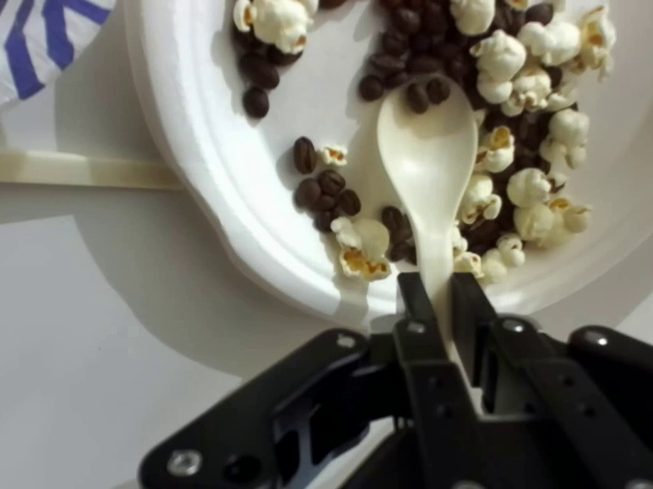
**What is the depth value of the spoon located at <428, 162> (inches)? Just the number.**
6.9

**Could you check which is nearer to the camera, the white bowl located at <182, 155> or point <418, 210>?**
white bowl located at <182, 155>

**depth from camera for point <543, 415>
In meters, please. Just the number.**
0.090

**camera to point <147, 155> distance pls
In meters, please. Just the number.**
0.171

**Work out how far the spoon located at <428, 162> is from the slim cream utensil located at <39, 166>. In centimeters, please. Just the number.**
12.6

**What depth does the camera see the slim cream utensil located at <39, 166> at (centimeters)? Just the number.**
16.0

